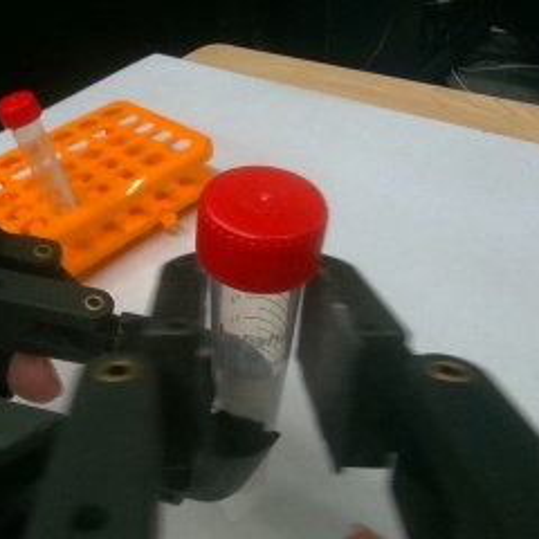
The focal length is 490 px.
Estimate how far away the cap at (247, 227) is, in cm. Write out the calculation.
Actual span: about 1.9 cm
Opposite edges: (199, 220), (321, 238)
Apparent span = sqrt((321 - 199)^2 + (238 - 220)^2) = 123 px
Distance = focal length * actual span / apparent span = 490 * 1.9 / 123 = 7.6 cm
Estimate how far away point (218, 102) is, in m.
0.48
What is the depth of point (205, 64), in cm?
60.0
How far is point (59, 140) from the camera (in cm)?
37.8
